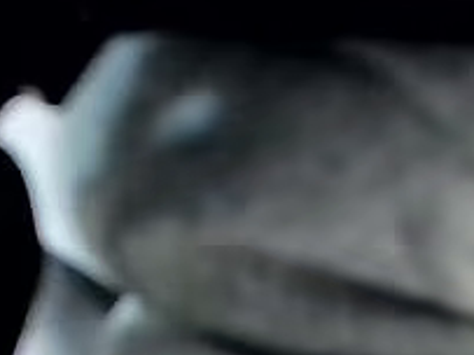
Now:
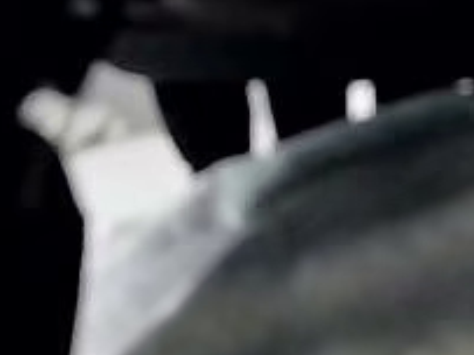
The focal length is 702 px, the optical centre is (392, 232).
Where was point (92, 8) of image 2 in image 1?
on the gripper
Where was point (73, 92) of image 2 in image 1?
on the gripper
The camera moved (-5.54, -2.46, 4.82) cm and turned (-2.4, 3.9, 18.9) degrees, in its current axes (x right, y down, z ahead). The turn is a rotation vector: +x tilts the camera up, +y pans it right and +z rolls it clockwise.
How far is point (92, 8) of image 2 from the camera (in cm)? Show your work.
Match in image 1: it moves with the camera, so can't triangulate
Depth ≈ 6.4 cm
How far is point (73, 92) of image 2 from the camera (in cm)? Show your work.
Match in image 1: it moves with the camera, so can't triangulate
Depth ≈ 6.8 cm
